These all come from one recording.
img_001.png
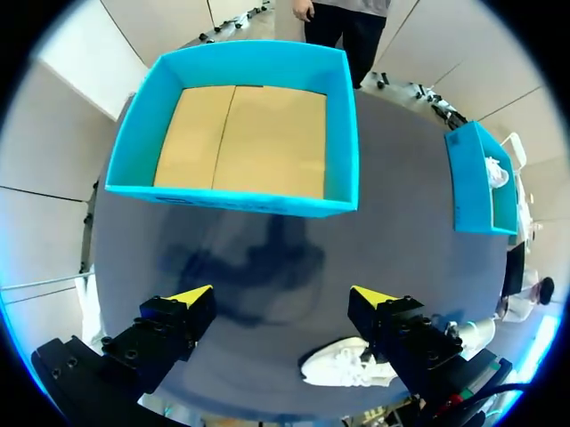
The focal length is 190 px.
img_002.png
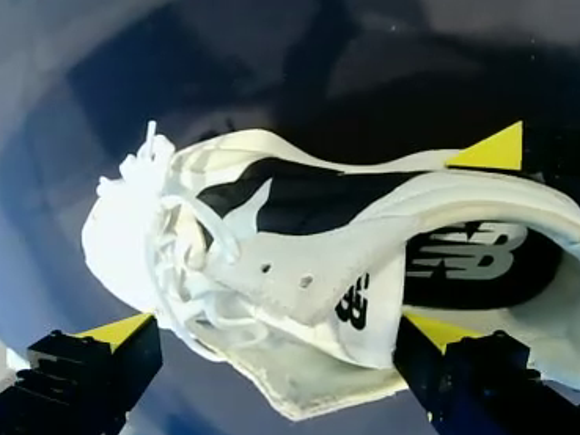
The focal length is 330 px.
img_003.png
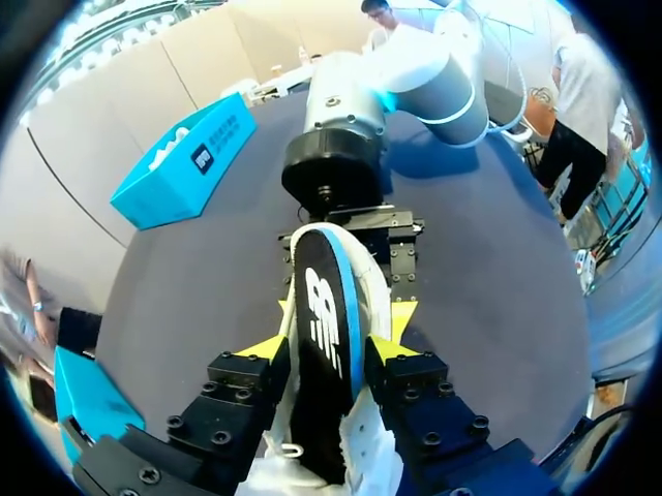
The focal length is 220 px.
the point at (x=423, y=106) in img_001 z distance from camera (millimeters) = 1248
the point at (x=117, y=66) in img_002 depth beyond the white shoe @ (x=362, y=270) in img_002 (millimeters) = 115
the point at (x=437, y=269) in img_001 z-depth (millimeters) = 362
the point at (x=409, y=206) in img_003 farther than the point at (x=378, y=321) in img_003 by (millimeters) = 156
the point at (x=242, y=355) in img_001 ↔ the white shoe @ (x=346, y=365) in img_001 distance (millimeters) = 221
